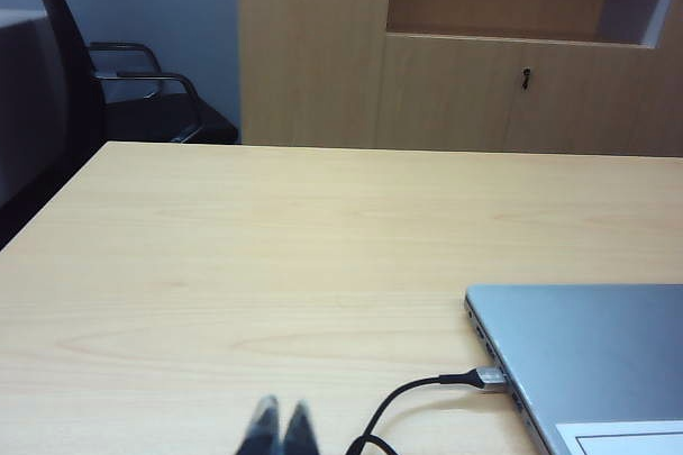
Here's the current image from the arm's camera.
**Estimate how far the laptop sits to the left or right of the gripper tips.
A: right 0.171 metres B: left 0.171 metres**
A

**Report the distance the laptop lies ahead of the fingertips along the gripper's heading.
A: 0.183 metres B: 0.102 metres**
A

